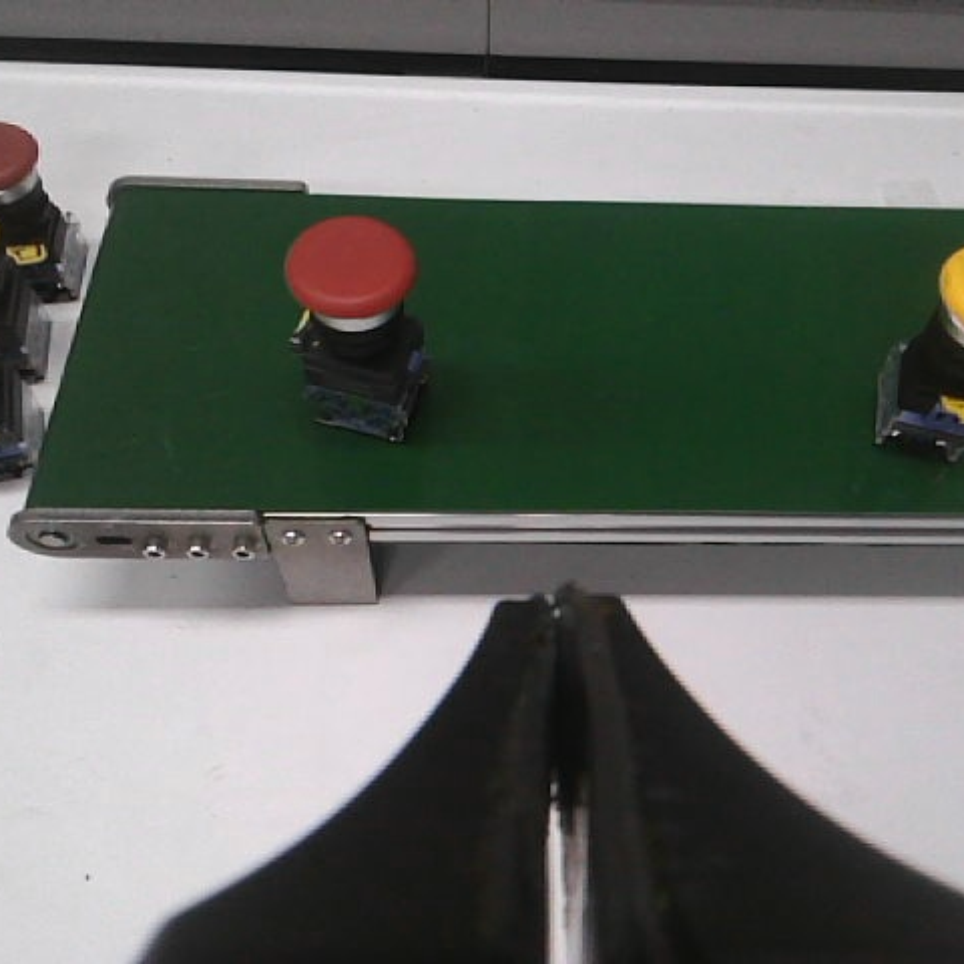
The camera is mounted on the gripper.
i want the green conveyor belt at column 641, row 356 where the red button at column 352, row 266 is. how far left/right, up/down and forward/back in camera terms? 0.094m left, 0.021m up and 0.074m back
I need to know whether the red button is narrow enough for fingers that open to 0.05m. Is it? yep
